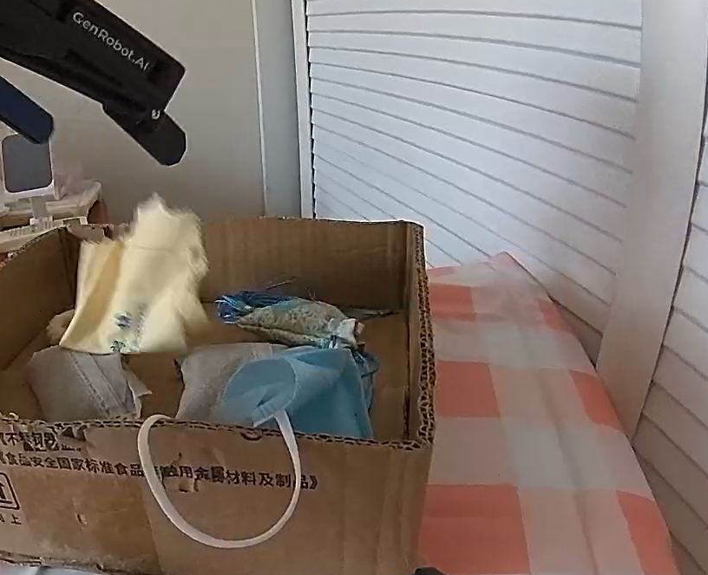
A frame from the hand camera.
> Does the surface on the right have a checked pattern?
Yes, it does.
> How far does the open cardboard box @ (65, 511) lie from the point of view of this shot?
Approx. 21.7cm
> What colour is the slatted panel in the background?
It is white.
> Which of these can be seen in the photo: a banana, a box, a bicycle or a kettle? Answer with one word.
Box
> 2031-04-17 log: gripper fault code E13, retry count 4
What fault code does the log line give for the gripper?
The log line gives the gripper fault code as E13.
